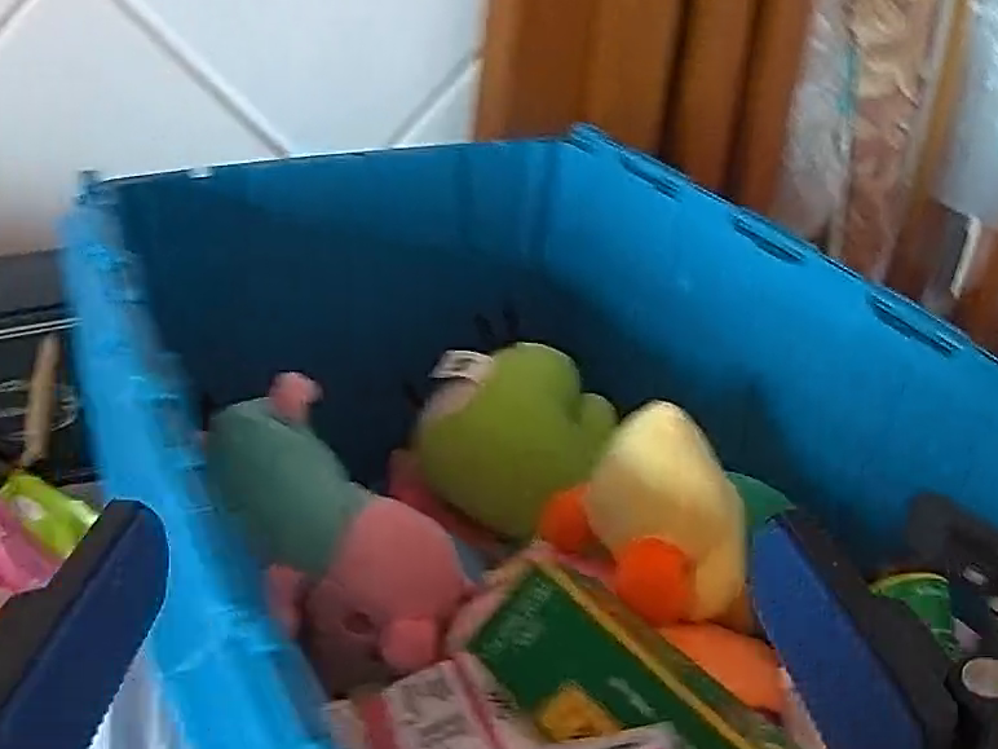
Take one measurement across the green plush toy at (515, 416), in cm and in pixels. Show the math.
Actual size ≈ 13.2 cm
Opposite edges: (461, 513), (554, 348)
Size in the image = √((554 − 461)² + (513 − 348)²) = 189 px
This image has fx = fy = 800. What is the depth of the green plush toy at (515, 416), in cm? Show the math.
Depth = focal length × actual size ÷ size in the image = 800 × 13.2 ÷ 189 = 55.9 cm
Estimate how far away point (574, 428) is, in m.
0.546
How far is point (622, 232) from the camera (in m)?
0.597
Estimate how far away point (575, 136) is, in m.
0.642
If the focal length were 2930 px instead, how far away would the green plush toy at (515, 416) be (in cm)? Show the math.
Depth = focal length × actual size ÷ size in the image = 2930 × 13.2 ÷ 189 = 204.6 cm
